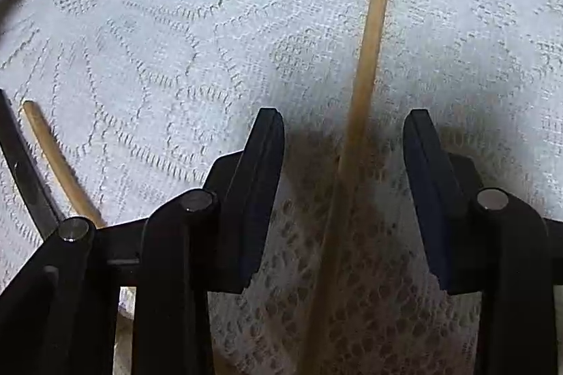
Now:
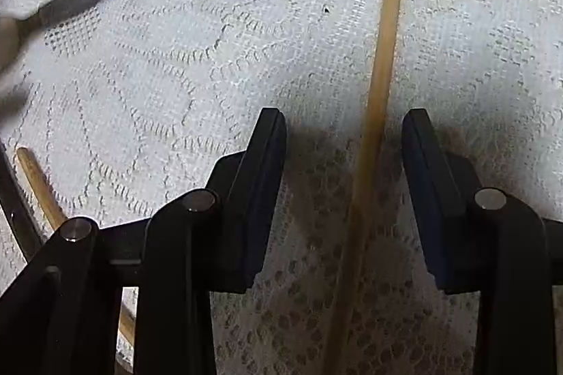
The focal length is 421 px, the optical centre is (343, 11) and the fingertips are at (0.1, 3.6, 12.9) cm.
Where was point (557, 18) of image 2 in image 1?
out of view
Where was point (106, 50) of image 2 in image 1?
[115, 8]
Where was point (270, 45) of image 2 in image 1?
[271, 3]
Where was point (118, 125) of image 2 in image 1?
[125, 77]
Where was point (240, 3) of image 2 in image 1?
out of view
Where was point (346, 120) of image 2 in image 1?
[340, 72]
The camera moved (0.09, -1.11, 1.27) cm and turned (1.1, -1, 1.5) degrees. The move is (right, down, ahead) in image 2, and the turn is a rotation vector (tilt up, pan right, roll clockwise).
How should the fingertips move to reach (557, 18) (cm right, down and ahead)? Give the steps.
Same point in image 1: out of view, so can't triangulate
Estimated depth ~ 14.1 cm
Right of the camera ~ 7.9 cm
Down from the camera ~ 0.3 cm
From the fingertips = (right, down, depth) - fingertips = (7.9, 0.3, 14.1) - (0.1, 3.6, 12.9) = (7.8, -3.3, 1.2) cm
Between the fingers? no
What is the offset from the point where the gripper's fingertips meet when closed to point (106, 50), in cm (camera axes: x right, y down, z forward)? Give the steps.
Same point in image 1: (115, 8)
Lens distortion: too large to triangulate
Estimated depth ~ 15.0 cm
Right of the camera ~ -9.5 cm
Down from the camera ~ 1.6 cm
From the fingertips = (right, down, depth) - fingertips = (-9.5, 1.6, 15.0) - (0.1, 3.6, 12.9) = (-9.6, -2.0, 2.1) cm
Between the fingers? no
